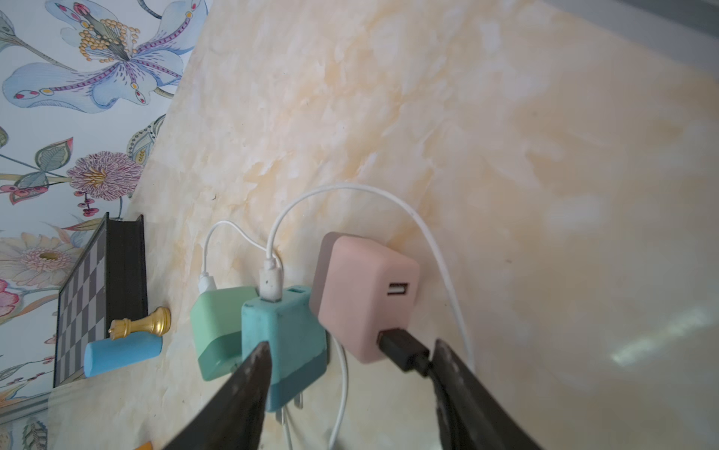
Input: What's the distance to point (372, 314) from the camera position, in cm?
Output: I'd estimate 9.6 centimeters.
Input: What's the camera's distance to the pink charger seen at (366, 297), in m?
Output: Around 0.097 meters.
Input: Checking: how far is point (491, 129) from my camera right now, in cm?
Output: Roughly 10.9 centimeters.
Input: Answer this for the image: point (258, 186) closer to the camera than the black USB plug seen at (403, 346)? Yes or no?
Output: no
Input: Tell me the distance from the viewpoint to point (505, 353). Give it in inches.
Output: Roughly 3.9 inches from the viewpoint.
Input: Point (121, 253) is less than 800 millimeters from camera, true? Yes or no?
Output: yes
